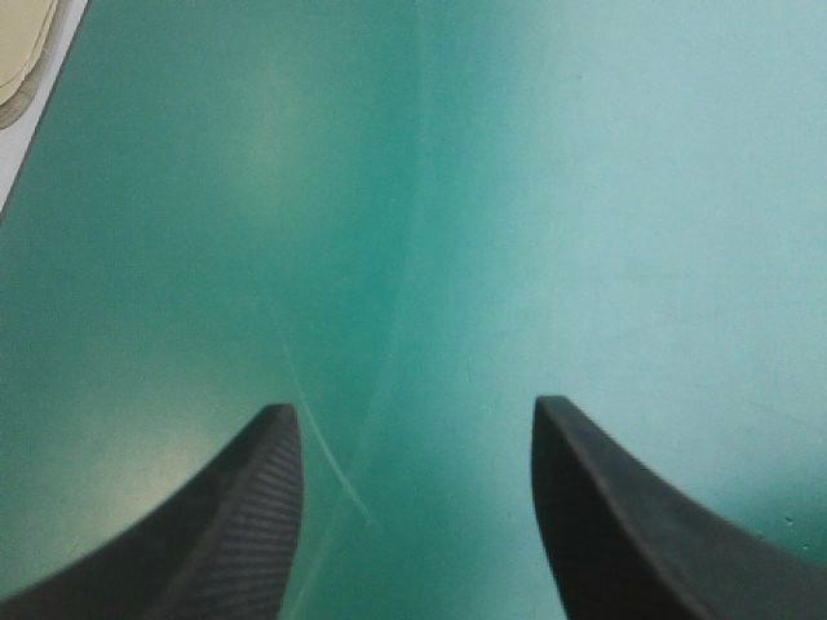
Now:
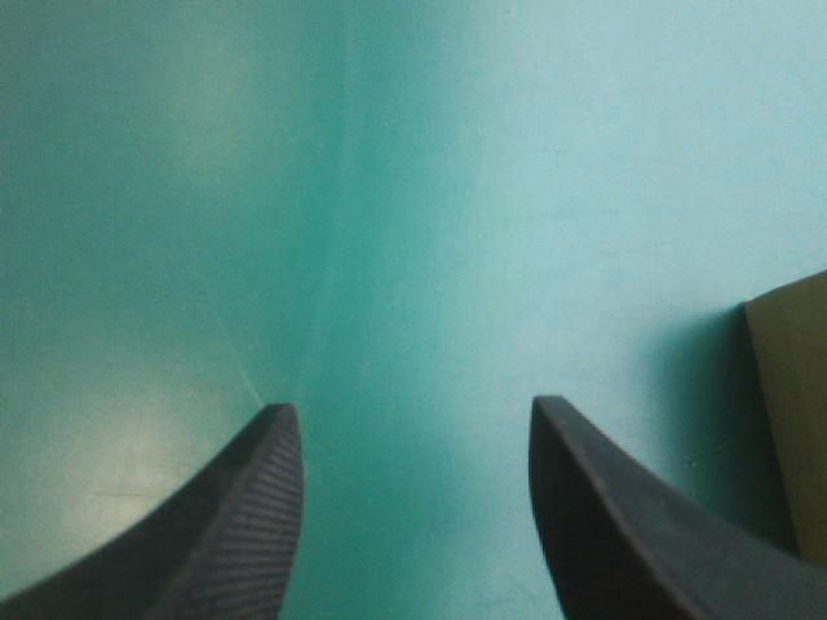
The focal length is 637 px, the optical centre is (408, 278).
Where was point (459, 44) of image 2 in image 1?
[531, 109]
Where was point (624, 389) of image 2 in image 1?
[695, 458]
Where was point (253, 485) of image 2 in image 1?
on the gripper
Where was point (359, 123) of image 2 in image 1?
[433, 180]
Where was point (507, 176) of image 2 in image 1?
[576, 236]
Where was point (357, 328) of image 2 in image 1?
[422, 379]
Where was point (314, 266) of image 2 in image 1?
[383, 316]
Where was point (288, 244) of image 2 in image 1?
[359, 293]
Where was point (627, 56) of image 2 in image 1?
[699, 123]
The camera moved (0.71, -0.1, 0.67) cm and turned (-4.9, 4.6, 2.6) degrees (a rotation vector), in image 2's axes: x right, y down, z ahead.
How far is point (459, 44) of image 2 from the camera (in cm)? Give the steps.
Same point in image 1: (531, 109)
Lens distortion: small
Corrected for the turn = (531, 109) rotated by (4.9, -4.6, -2.6) degrees = (472, 47)
Parallax in x = 472 - 459 = 13 px
Pixels from centre = 472 - 408 = 64 px
Depth = (focal length × move right - pixels from centre × move ahead) / parallax = (637 × 0.71 - 64 × 0.67) / 13 = (452.27 - 42.88) / 13 = 409.39 / 13 = 31.5 cm
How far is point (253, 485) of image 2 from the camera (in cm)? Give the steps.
Same point in image 1: it moves with the camera, so can't triangulate
Depth ≈ 9.0 cm
